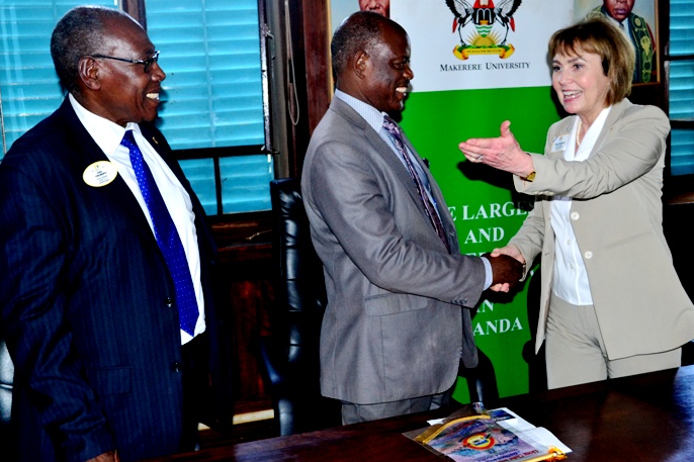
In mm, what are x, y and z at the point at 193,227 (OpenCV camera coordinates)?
(-435, -9, 2113)

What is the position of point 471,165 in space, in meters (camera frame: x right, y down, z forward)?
(0.56, -0.30, 3.35)

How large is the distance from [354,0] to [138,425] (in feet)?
6.61

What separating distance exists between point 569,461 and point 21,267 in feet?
4.14

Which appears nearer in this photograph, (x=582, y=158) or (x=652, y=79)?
(x=582, y=158)

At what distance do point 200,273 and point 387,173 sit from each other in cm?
62

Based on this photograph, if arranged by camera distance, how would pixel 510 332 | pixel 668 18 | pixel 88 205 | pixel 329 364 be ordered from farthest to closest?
pixel 668 18 → pixel 510 332 → pixel 329 364 → pixel 88 205

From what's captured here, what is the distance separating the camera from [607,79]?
7.86 ft

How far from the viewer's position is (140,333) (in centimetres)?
186

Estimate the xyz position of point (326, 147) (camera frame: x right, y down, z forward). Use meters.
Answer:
(-0.06, -0.25, 2.17)

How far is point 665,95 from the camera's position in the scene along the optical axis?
4.04m

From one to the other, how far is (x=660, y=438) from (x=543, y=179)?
0.81m

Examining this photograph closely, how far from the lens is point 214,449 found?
1.68 m

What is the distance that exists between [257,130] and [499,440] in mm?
2434

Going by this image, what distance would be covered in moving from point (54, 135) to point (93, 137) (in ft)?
0.39

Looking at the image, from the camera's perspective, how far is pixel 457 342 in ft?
7.56

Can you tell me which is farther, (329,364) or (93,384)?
(329,364)

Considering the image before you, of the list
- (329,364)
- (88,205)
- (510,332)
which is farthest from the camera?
(510,332)

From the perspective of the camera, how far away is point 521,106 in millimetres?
3385

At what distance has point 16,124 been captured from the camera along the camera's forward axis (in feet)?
11.1

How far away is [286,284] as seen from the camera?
247 cm

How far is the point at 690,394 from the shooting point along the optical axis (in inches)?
75.1
